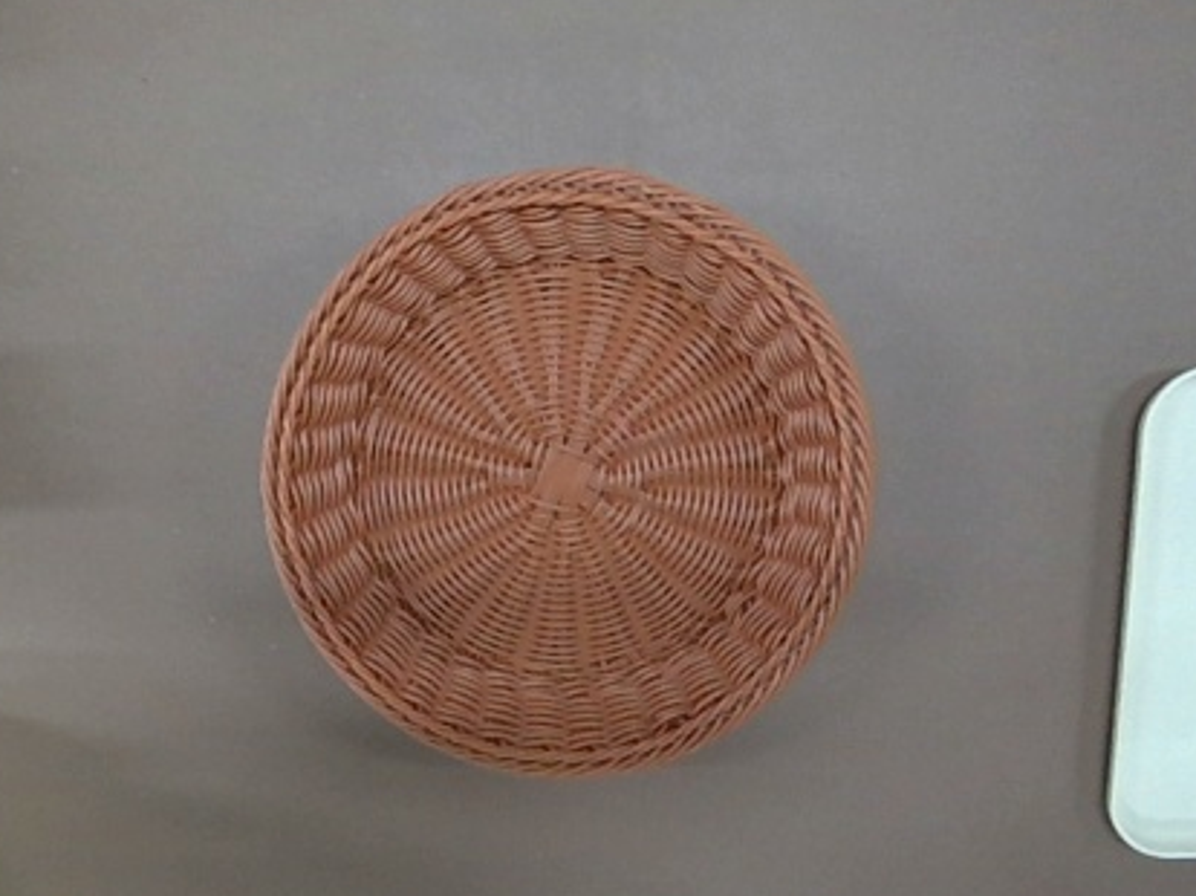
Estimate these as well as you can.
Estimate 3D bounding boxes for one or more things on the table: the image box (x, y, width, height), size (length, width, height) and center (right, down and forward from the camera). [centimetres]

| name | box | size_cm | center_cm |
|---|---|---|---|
| round wicker basket | [263, 171, 609, 604] | [28.1, 28.0, 5.8] | [-1.8, 1.7, 56.4] |

